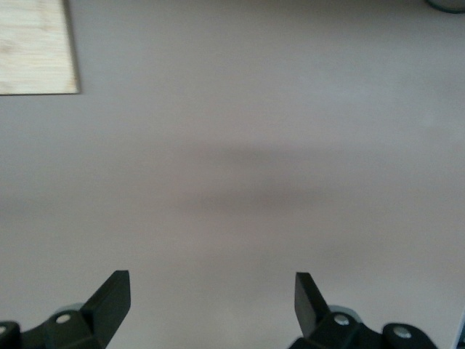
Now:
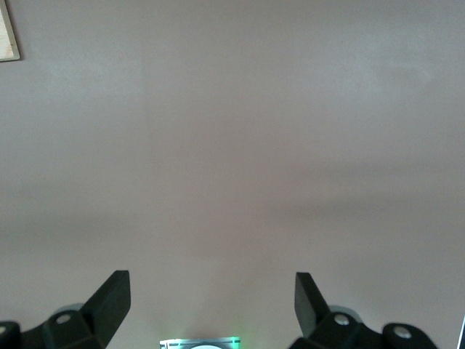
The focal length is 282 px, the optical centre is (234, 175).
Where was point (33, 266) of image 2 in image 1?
hidden
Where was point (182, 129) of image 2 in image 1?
[247, 174]
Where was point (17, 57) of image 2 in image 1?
[78, 90]
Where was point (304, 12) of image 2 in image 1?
[372, 72]
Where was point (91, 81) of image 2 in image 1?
[158, 121]
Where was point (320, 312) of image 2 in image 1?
on the gripper
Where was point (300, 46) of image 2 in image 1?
[364, 103]
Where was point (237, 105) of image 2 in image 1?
[302, 154]
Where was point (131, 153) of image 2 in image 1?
[191, 198]
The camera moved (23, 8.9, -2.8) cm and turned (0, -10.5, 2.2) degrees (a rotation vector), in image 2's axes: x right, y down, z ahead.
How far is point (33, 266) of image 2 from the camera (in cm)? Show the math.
In image 1: hidden, so can't triangulate
Depth by eye ≈ 62.5 cm
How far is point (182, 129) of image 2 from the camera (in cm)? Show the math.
In image 1: (247, 174)
Lens distortion: small
Corrected for the turn = (247, 174) rotated by (0, 10.5, -2.2) degrees = (300, 172)
Disparity in x = 300 − 182 = 118 px
Pixels from centre = 300 − 234 = 66 px
Depth = (focal length × move right − pixels from centre × move ahead) / disparity = (282 × 23 − 66 × (-2.8)) / 118 = (6486 − (-184.8)) / 118 = 6670.8 / 118 = 56.5 cm
